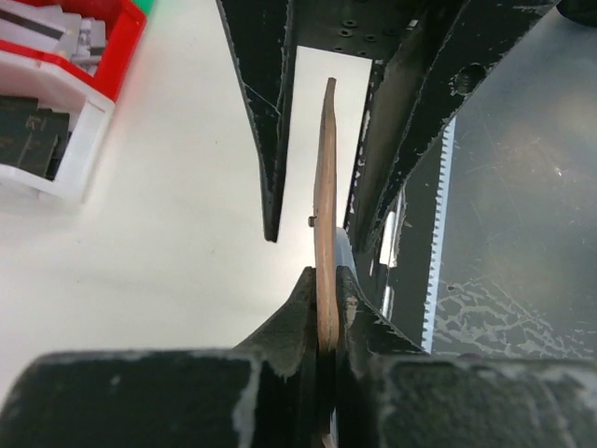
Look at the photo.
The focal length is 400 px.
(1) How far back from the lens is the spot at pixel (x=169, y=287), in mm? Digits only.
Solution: 449
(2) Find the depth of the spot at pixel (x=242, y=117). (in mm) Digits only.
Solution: 510
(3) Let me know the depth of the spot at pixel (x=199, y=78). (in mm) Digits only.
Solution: 515
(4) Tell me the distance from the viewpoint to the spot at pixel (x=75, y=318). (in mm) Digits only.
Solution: 430
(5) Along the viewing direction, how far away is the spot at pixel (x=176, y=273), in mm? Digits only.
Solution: 454
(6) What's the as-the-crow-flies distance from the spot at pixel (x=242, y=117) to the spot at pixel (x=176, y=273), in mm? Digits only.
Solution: 205
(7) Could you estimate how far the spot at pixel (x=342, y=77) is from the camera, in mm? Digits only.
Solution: 546
